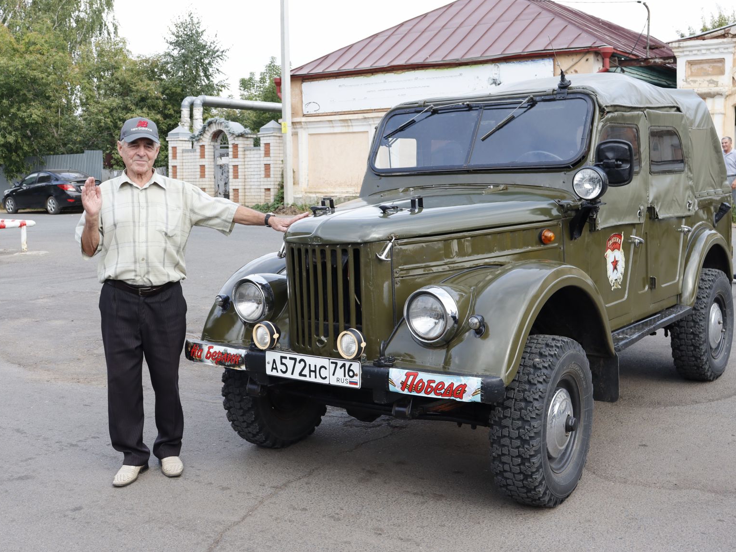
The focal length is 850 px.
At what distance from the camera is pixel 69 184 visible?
26.2 meters

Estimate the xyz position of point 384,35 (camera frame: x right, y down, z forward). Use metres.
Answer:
(0.48, -7.08, 24.90)

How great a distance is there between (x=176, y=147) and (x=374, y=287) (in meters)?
24.6

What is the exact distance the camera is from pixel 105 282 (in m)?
4.28

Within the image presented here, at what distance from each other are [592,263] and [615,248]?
1.10ft

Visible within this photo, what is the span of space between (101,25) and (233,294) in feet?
134

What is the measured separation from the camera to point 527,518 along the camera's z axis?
3817 millimetres

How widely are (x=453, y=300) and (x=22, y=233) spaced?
1266cm

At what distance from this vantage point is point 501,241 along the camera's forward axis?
422 centimetres

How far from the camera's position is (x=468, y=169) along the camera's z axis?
5.04m

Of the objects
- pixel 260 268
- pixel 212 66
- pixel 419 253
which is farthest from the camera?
pixel 212 66

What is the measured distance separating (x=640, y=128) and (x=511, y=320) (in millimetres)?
2336

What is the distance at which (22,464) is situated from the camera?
4.54 m

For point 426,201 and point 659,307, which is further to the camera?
point 659,307

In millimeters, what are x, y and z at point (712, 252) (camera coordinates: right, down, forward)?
(2598, -174, 6443)

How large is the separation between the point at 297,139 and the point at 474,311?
21.4 metres

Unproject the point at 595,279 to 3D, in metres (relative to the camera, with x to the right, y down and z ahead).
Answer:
(1.28, 0.02, 4.80)

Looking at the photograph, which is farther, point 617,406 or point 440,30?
point 440,30

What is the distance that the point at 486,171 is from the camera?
16.3 ft

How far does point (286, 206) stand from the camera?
2229cm

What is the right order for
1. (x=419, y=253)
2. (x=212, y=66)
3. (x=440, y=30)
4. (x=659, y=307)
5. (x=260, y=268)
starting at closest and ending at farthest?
1. (x=419, y=253)
2. (x=260, y=268)
3. (x=659, y=307)
4. (x=440, y=30)
5. (x=212, y=66)

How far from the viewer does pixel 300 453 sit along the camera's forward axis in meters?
4.73

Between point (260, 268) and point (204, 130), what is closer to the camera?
point (260, 268)
